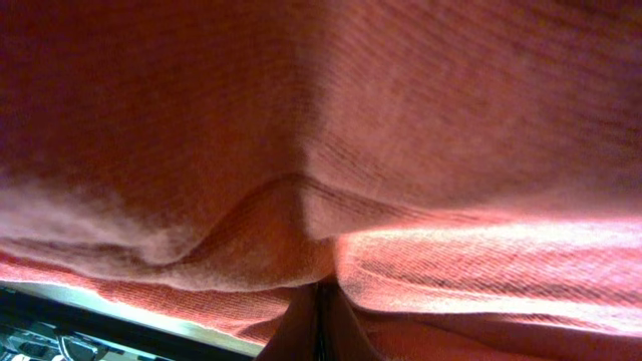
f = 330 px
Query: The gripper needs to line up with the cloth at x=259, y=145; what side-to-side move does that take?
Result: left by 1 centimetre
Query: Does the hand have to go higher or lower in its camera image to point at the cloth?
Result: up
